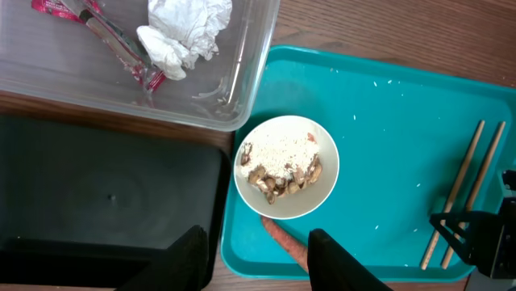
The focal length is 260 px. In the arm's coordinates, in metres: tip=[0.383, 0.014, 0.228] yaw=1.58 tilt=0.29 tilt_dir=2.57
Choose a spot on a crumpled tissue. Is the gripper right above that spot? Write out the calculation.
Crumpled tissue: pixel (181, 33)
Spot straight below the gripper: (228, 134)
Error right in the picture ≈ -0.045 m
Error up in the picture ≈ 0.106 m
Picture right, in the arm's axes = (cos(yaw), sin(yaw)) = (cos(1.58), sin(1.58)) = (-0.009, 1.000)
Picture up, in the arm's axes = (-sin(yaw), cos(yaw)) = (-1.000, -0.009)
Move = error right * picture right + error up * picture up = -0.045 * (-0.009, 1.000) + 0.106 * (-1.000, -0.009) = (-0.106, -0.046) m
Goal = tip + move = (0.383, 0.014) + (-0.106, -0.046) = (0.277, -0.032) m
Length of the move = sqrt((-0.106)^2 + (-0.046)^2) = 0.116 m
Lined up (within 0.02 m)? 0.116 >= 0.02, so no
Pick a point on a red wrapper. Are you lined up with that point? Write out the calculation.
Red wrapper: pixel (122, 40)
Spot straight below the gripper: (228, 134)
Error right in the picture ≈ -0.093 m
Error up in the picture ≈ 0.095 m
Picture right, in the arm's axes = (cos(yaw), sin(yaw)) = (cos(1.58), sin(1.58)) = (-0.009, 1.000)
Picture up, in the arm's axes = (-sin(yaw), cos(yaw)) = (-1.000, -0.009)
Move = error right * picture right + error up * picture up = -0.093 * (-0.009, 1.000) + 0.095 * (-1.000, -0.009) = (-0.094, -0.094) m
Goal = tip + move = (0.383, 0.014) + (-0.094, -0.094) = (0.289, -0.080) m
Length of the move = sqrt((-0.094)^2 + (-0.094)^2) = 0.133 m
Lined up (within 0.02 m)? 0.133 >= 0.02, so no
